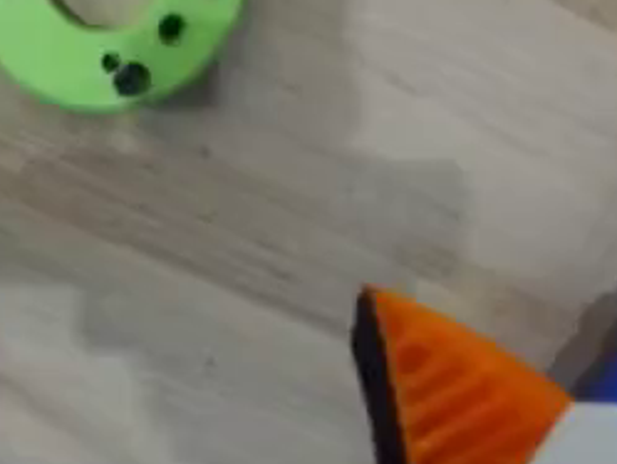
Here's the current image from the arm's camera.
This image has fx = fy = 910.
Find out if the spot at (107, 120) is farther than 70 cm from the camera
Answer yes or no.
No.
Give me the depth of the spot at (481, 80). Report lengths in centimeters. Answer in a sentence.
Seen from the camera, the spot at (481, 80) lies at a depth of 33.2 cm.
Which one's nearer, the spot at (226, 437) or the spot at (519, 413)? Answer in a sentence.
Of the spot at (226, 437) and the spot at (519, 413), the shallower in depth is the spot at (519, 413).
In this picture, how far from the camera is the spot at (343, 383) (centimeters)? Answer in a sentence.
The range from the camera to the spot at (343, 383) is 35.7 cm.
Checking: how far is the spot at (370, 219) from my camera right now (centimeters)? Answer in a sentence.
The spot at (370, 219) is at a depth of 33.8 cm.
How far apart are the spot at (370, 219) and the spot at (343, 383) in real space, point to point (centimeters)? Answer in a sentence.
From the spot at (370, 219) to the spot at (343, 383) it is 6.6 cm.
